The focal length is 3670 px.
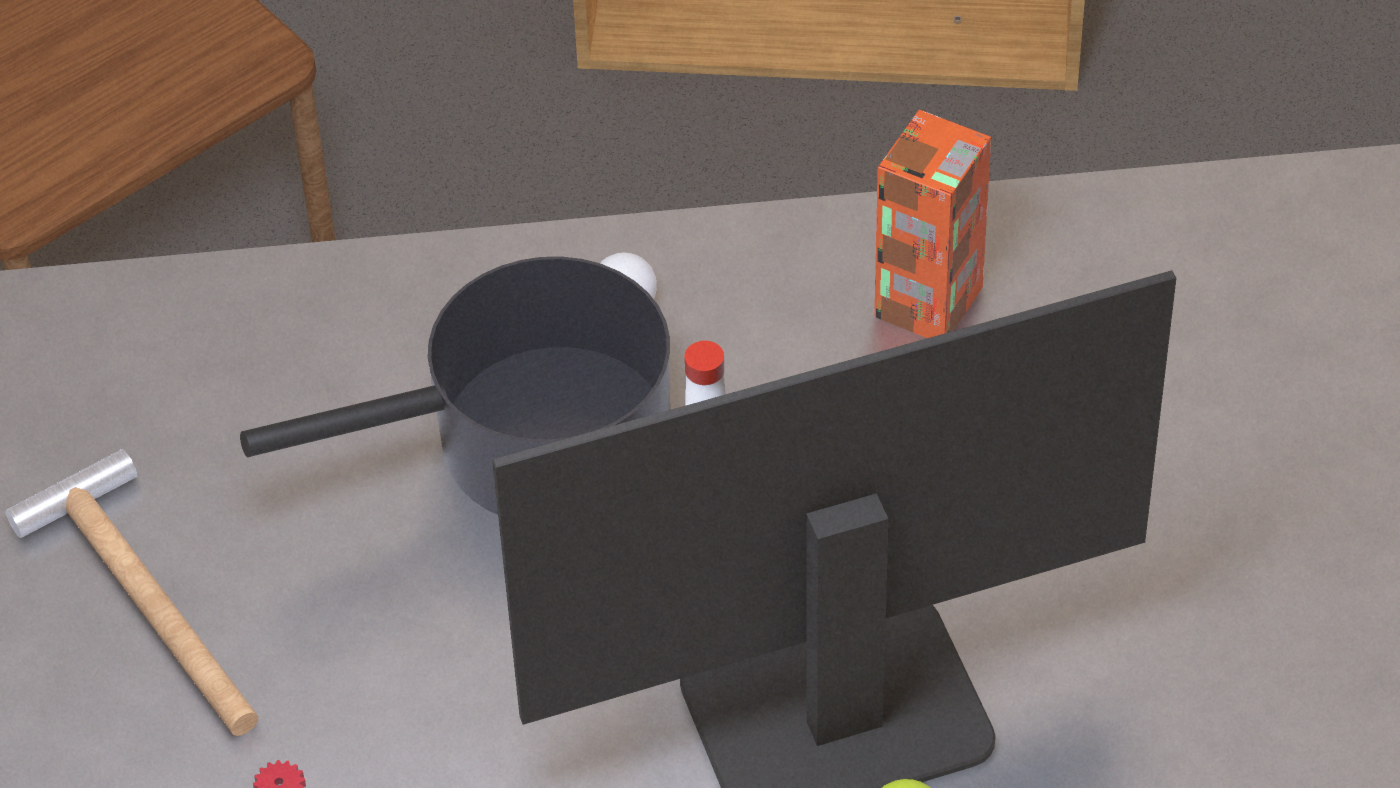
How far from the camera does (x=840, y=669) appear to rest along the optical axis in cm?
282.2

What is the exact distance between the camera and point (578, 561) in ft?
8.70

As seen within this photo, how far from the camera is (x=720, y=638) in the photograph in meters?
2.79

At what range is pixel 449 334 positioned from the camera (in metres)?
3.08

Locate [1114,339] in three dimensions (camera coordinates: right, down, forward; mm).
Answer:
(301, -40, 2667)

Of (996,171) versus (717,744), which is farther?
(996,171)

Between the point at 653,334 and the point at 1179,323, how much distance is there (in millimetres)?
463

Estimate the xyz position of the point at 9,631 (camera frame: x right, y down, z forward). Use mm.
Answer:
(-563, 193, 2993)

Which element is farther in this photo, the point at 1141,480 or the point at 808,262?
the point at 808,262

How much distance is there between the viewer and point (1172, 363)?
3145 millimetres

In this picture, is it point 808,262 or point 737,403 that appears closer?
point 737,403

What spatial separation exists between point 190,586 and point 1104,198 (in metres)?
0.88

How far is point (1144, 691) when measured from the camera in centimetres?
293.1

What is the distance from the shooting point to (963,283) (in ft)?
10.32

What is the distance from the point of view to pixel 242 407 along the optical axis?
313.8 cm

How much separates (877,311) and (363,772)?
625 mm

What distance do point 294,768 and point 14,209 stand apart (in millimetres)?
1225
